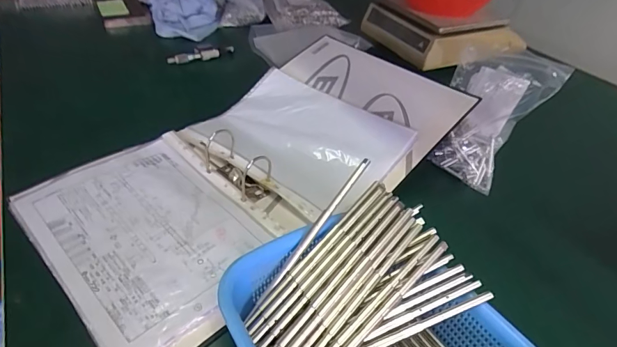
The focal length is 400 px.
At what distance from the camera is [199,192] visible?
538 millimetres

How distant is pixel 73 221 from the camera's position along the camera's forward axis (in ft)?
1.54

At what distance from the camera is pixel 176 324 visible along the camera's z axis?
0.39 m

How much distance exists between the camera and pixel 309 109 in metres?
0.67

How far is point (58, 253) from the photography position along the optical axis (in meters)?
0.43

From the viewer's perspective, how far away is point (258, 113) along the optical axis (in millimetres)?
674

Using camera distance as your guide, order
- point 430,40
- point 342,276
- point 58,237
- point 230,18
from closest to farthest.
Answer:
point 342,276 < point 58,237 < point 430,40 < point 230,18

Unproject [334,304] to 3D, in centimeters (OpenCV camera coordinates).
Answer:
(2.4, 12.4, 37.4)

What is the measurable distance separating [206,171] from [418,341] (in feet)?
1.15

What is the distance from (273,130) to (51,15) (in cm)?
64.9

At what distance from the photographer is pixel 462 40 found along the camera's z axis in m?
0.83

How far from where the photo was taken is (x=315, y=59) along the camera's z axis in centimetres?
75.3

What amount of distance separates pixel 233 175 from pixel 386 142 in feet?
0.76

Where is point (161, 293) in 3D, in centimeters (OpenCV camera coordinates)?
(-15.3, 12.5, 40.9)

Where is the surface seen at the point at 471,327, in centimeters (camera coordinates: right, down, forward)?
(15.5, 14.7, 37.9)

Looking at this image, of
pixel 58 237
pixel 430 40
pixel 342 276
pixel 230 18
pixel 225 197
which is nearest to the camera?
pixel 342 276

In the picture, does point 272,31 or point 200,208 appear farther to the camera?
point 272,31

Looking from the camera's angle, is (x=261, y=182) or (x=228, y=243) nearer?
(x=228, y=243)

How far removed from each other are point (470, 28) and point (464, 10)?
0.208ft

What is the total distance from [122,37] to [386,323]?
0.84m

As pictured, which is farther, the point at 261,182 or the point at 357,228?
the point at 261,182

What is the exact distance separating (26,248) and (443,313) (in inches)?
17.58

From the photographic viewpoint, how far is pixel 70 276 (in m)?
0.41
